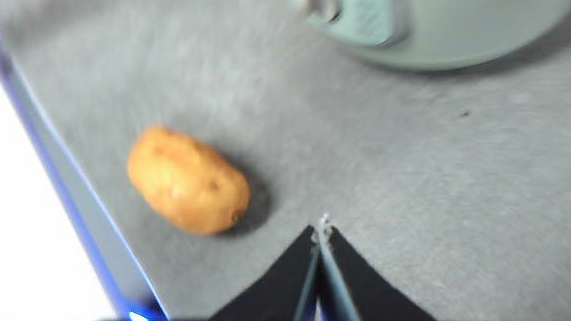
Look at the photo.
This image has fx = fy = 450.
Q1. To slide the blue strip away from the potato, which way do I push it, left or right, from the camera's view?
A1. left

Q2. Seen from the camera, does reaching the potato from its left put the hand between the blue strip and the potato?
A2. yes

